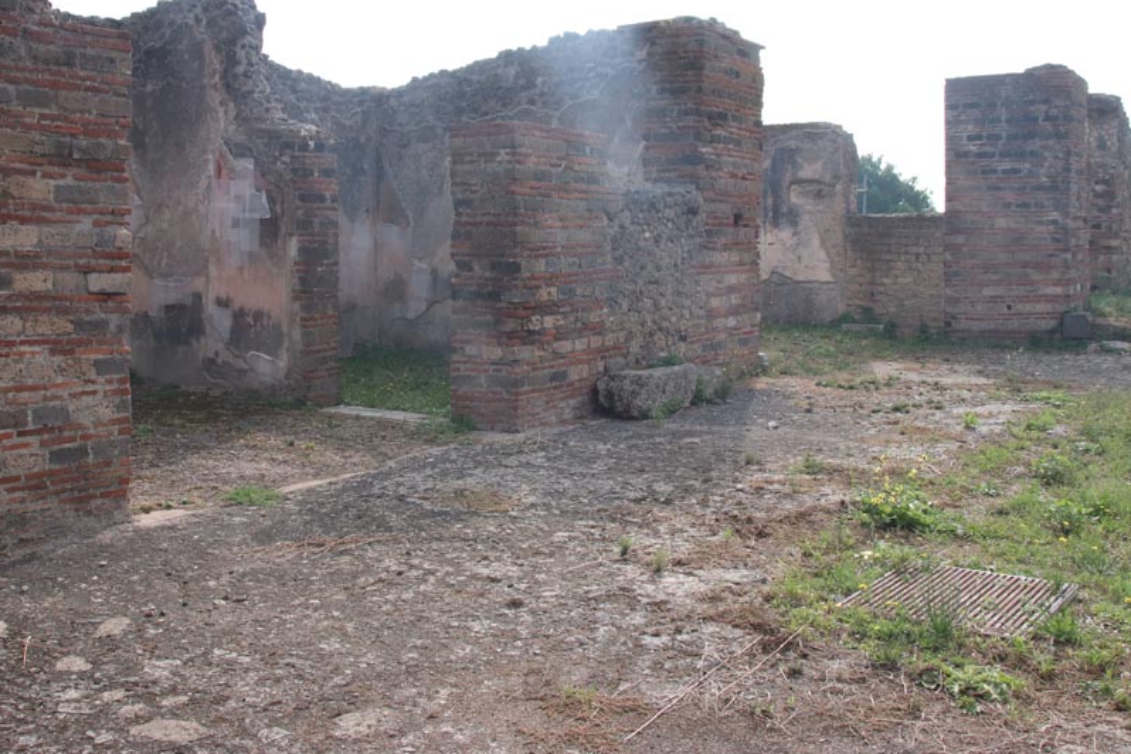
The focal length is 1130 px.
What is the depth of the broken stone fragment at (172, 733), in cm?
335.5
